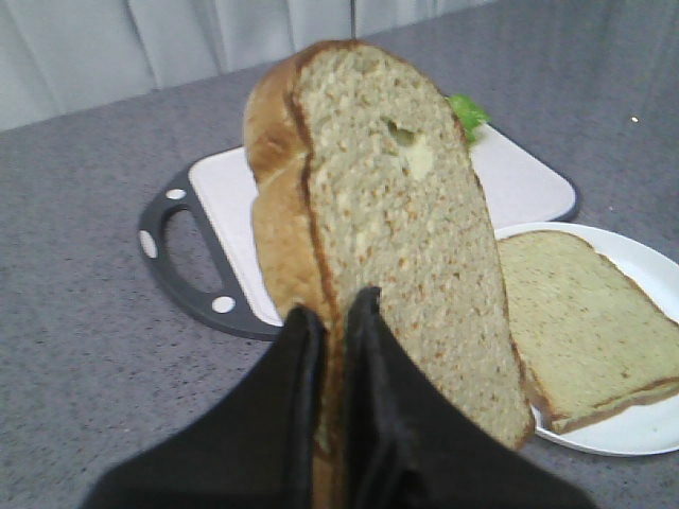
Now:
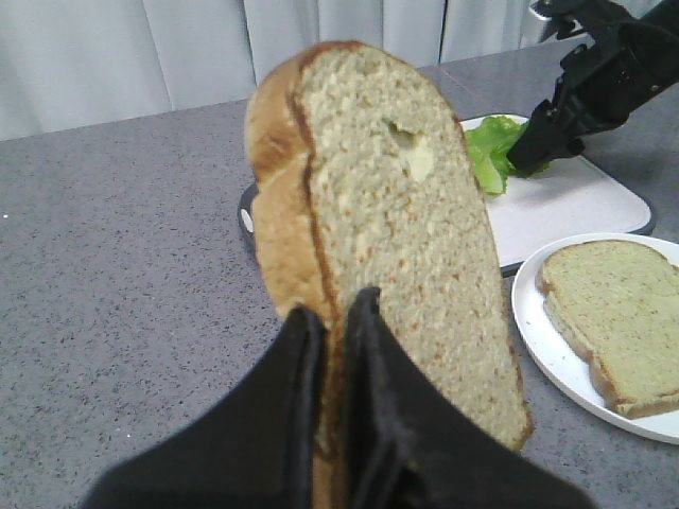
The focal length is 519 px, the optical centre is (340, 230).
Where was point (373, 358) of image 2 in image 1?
on the gripper
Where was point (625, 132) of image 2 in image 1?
[545, 104]
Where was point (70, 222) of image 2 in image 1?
out of view
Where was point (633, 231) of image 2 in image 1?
[559, 217]
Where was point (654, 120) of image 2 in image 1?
[572, 88]
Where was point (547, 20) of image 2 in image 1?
out of view
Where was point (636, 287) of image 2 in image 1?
[564, 283]
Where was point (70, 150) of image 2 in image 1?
out of view
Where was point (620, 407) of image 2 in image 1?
[555, 424]
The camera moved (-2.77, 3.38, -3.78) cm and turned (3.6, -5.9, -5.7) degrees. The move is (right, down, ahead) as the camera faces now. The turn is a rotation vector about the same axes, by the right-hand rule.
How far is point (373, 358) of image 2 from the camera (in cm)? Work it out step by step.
Same point in image 1: it moves with the camera, so can't triangulate
Depth by eye ≈ 9.5 cm
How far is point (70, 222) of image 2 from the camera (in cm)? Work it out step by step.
Same point in image 1: out of view, so can't triangulate
Depth by eye ≈ 51.2 cm
